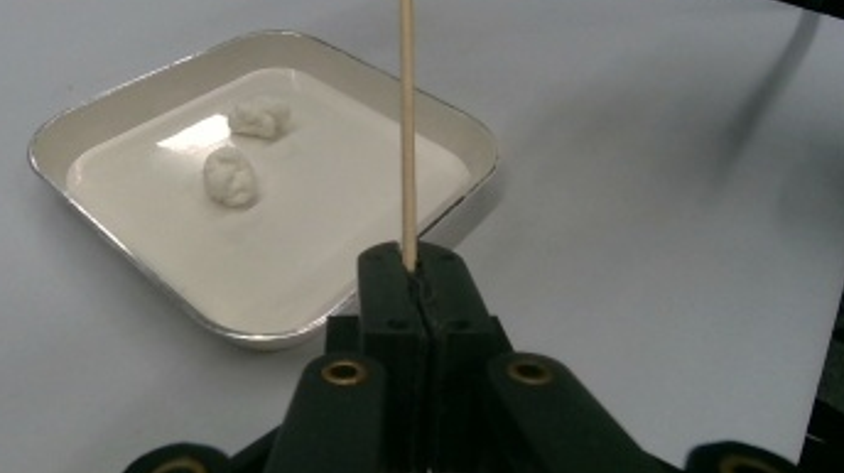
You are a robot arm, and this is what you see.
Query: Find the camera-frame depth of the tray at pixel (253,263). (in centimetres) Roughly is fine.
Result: Roughly 20cm
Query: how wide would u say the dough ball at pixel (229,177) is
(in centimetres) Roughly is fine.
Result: Roughly 2cm
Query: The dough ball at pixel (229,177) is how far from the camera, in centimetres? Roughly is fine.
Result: Roughly 21cm
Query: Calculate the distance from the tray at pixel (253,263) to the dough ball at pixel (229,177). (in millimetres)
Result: Roughly 36mm
